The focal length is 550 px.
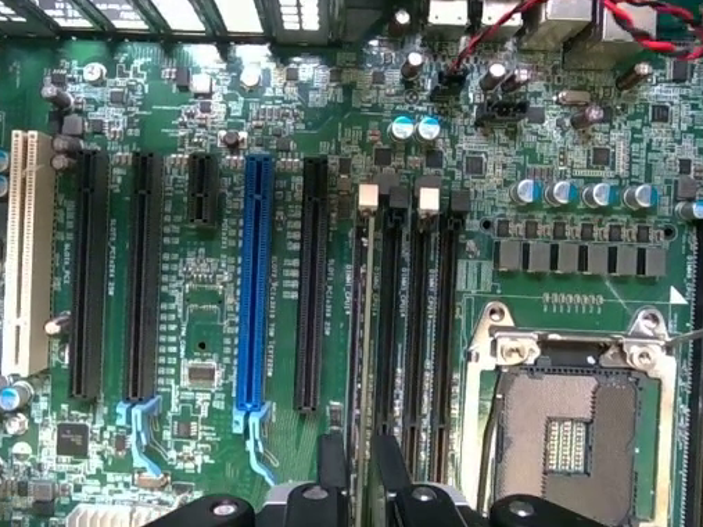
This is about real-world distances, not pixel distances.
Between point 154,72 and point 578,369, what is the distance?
190 mm

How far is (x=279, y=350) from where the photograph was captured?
202mm

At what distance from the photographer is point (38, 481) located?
197 mm

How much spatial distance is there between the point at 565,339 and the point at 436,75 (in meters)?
0.104

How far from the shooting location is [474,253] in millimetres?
203

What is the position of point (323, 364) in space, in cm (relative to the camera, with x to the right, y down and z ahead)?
(-1.0, 3.7, 20.2)

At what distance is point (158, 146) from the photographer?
197mm

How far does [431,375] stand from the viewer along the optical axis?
0.203 m

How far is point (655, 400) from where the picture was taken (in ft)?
0.682

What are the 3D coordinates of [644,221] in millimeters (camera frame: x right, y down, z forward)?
(107, -16, 205)

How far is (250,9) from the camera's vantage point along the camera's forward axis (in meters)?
0.172

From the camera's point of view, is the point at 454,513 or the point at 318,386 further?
the point at 318,386

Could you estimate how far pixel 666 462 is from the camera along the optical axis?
8.20 inches

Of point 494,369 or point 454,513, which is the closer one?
point 454,513

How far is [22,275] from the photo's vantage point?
18.2 cm

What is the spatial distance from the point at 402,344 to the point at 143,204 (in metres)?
0.106

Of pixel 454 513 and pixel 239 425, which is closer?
pixel 454 513

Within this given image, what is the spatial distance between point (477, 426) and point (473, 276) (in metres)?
0.055

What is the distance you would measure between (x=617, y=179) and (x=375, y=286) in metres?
0.097

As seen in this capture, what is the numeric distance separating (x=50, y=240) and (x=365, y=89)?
5.06 inches

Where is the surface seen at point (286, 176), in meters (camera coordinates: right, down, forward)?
(-0.024, -0.032, 0.200)
